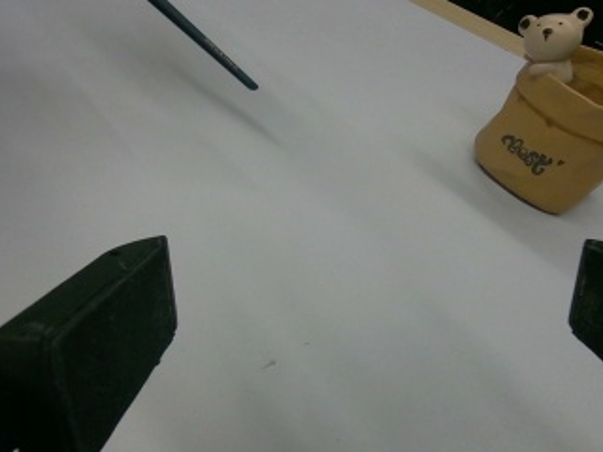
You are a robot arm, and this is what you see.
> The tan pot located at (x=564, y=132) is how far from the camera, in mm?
212 mm or so.
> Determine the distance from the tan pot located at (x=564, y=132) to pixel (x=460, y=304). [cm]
That's roughly 11.1 cm.
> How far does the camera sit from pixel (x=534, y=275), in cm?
It's about 21.7 cm away.
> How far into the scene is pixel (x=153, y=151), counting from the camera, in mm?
Approximately 267 mm.
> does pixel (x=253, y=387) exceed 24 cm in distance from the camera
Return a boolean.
false
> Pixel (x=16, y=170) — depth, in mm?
It's 249 mm away.
